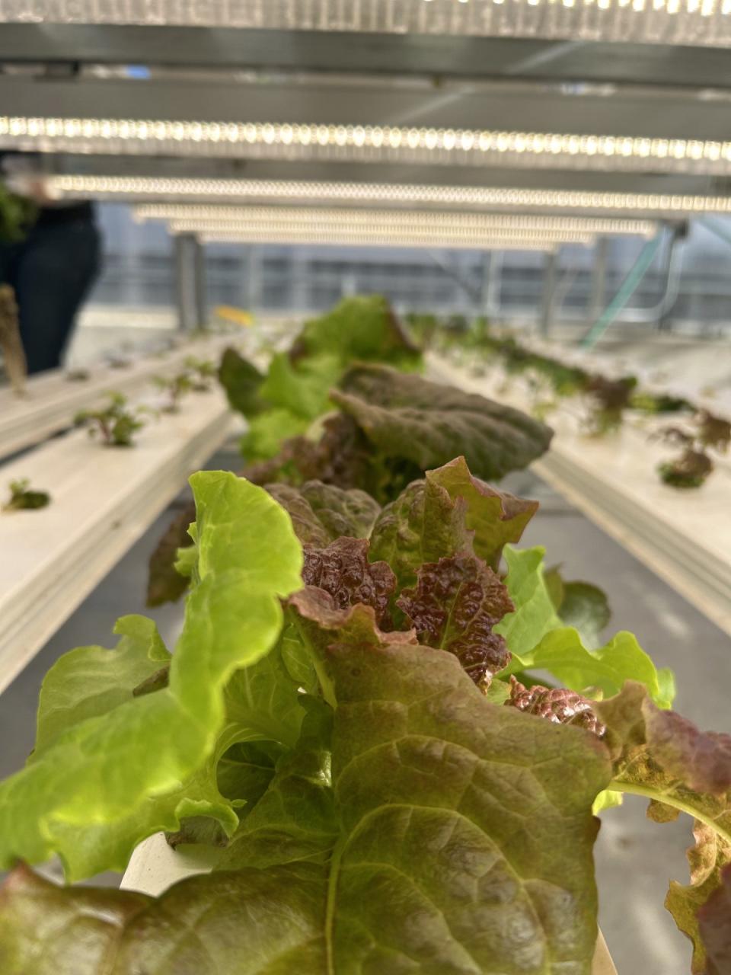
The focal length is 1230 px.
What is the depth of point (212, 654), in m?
0.825
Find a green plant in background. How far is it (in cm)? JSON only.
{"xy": [113, 421], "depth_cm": 148.0}
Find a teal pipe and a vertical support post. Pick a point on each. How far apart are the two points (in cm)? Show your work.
Teal pipe: pixel (623, 292), depth ≈ 292.4 cm
Vertical support post: pixel (190, 282), depth ≈ 294.7 cm
Offset across the image ≈ 103.4 cm
Depth offset = 294.7 - 292.4 = 2.3 cm
Straight-line distance = √(offset across the image² + depth offset²) = √(103.4² + 2.3²) = 103.4 cm
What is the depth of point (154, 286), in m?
2.949
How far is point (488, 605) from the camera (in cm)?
88.0
